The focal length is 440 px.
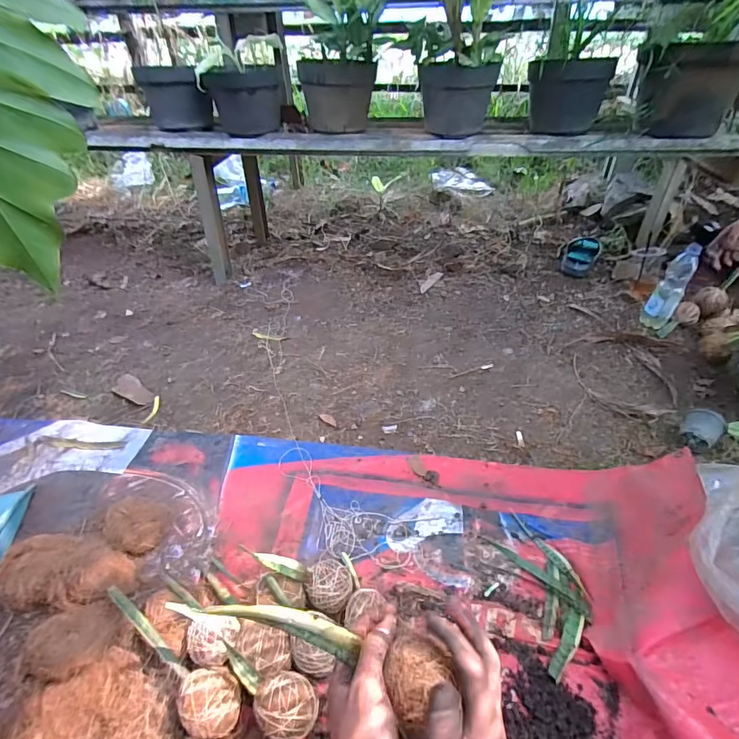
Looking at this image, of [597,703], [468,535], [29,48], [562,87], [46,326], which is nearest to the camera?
[29,48]

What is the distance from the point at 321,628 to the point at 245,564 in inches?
16.58

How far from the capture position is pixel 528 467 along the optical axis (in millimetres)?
886

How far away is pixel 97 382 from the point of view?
43.78 inches

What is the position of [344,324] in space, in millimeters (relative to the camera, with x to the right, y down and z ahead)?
(-73, -133, 1317)

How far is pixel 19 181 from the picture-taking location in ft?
1.726

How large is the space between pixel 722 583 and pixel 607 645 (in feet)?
0.566

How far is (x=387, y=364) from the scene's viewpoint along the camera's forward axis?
115.8cm

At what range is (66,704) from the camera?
558 millimetres

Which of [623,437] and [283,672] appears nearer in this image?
[283,672]

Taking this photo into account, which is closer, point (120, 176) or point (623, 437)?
point (623, 437)

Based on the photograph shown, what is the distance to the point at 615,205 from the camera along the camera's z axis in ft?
5.881

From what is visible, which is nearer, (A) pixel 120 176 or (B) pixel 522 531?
(B) pixel 522 531

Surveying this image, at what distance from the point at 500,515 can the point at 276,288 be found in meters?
1.027

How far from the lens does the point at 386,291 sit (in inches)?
57.66

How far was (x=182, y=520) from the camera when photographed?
30.47 inches

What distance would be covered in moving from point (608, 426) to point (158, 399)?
3.393 ft

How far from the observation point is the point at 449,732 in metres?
0.261

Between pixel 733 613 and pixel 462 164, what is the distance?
223.9 centimetres

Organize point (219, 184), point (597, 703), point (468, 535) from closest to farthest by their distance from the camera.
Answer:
point (597, 703) → point (468, 535) → point (219, 184)

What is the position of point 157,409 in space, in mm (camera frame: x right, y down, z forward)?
(-494, 93, 1033)

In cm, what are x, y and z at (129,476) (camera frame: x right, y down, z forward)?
(-46.3, 20.7, 85.7)

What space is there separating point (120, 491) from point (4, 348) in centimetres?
74.4
